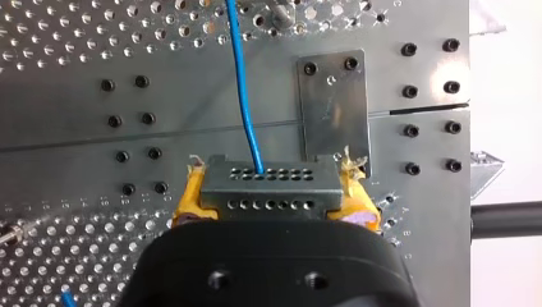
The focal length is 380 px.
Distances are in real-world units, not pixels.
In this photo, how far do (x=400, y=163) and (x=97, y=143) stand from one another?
27.7cm

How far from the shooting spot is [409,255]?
0.34 metres

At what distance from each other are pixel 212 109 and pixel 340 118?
112 mm

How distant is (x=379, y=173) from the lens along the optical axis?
13.02 inches

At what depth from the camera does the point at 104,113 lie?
0.36 m

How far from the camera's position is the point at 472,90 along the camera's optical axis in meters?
0.33

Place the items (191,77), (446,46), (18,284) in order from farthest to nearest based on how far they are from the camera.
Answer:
(18,284), (191,77), (446,46)

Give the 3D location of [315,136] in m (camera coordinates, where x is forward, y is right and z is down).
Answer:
(0.330, 0.036, -0.024)

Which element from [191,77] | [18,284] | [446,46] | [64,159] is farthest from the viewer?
[18,284]

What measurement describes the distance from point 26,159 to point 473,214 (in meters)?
0.43

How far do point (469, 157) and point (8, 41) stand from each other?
0.42 meters

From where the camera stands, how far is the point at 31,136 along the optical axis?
0.38 m

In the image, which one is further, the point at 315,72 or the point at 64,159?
the point at 64,159

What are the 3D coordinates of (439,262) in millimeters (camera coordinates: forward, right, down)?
(338, 146, 86)

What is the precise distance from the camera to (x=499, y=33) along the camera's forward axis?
0.31m

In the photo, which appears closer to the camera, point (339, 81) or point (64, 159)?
point (339, 81)

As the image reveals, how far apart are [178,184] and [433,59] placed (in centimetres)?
24.5

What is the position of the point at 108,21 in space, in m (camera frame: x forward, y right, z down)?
(0.340, -0.145, -0.126)

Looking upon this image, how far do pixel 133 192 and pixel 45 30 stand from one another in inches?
6.58

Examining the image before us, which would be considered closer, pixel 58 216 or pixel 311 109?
pixel 311 109

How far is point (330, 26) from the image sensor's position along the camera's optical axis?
1.029 ft

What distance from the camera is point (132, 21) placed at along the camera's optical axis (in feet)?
1.10

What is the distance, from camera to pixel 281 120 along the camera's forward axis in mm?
335
